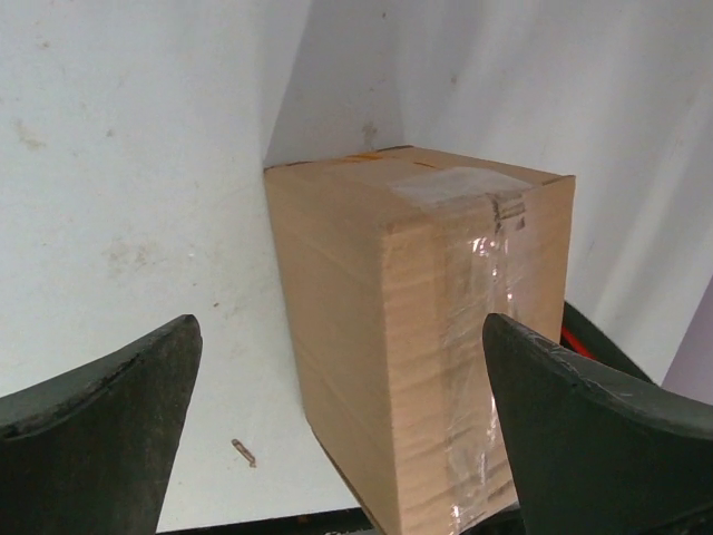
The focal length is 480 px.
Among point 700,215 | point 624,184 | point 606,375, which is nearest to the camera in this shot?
point 606,375

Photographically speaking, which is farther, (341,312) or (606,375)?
(341,312)

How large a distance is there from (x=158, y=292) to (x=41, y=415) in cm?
17.5

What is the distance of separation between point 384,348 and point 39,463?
12.1 cm

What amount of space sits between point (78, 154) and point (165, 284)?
73 mm

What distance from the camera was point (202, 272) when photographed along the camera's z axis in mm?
251

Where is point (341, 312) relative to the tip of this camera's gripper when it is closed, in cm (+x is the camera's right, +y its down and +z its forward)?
(-0.2, 0.1, 5.8)

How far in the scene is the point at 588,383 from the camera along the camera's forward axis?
3.62 inches

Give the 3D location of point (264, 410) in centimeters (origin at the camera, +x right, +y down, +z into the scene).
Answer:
(-5.8, 9.0, 30.1)

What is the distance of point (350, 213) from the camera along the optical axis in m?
0.181

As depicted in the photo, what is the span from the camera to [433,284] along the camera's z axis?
0.174 meters

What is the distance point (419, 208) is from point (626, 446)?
10.8 centimetres

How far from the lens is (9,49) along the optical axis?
18.1cm

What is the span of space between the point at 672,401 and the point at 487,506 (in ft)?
0.603

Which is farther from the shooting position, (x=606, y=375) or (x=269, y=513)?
(x=269, y=513)

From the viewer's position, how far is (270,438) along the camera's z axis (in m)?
0.311

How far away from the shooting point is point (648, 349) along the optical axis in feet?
2.004

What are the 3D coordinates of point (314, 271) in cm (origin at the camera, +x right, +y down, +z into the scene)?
(-2.0, 0.2, 22.3)

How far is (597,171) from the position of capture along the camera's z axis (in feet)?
1.399

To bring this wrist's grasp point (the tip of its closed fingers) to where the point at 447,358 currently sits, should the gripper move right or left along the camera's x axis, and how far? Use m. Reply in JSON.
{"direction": "right", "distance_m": 0.041}

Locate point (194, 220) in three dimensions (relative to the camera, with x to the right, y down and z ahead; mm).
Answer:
(-82, -24, 241)

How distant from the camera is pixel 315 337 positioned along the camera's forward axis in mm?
248

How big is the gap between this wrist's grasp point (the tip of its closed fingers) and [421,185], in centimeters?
7.9

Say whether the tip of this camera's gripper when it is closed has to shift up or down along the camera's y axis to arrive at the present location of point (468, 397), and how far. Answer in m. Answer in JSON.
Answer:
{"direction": "down", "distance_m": 0.037}

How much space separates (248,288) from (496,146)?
203 mm

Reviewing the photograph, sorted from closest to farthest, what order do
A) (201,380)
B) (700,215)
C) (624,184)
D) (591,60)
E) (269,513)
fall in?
(201,380) → (269,513) → (591,60) → (624,184) → (700,215)

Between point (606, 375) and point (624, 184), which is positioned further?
point (624, 184)
